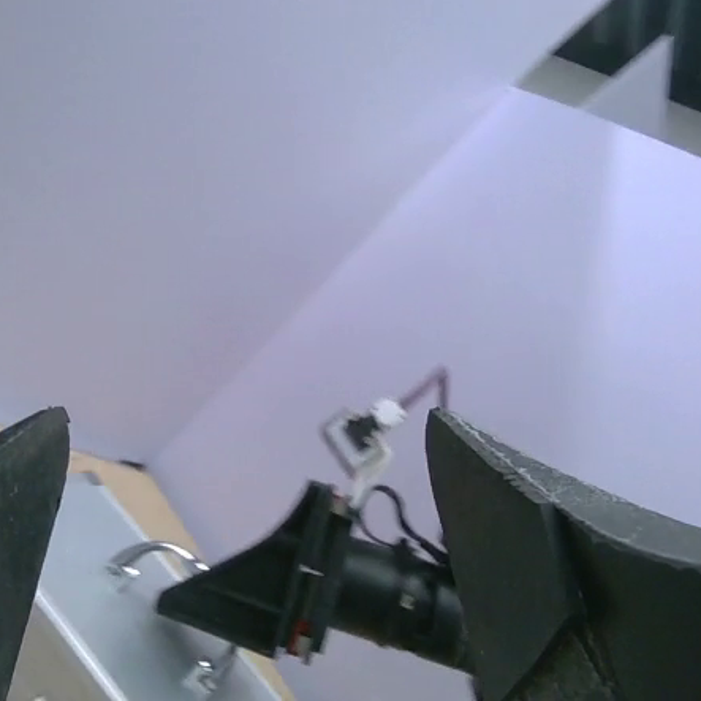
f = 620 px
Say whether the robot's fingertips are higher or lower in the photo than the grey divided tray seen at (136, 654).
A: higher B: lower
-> A: higher
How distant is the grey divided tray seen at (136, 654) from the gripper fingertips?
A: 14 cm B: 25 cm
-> B: 25 cm
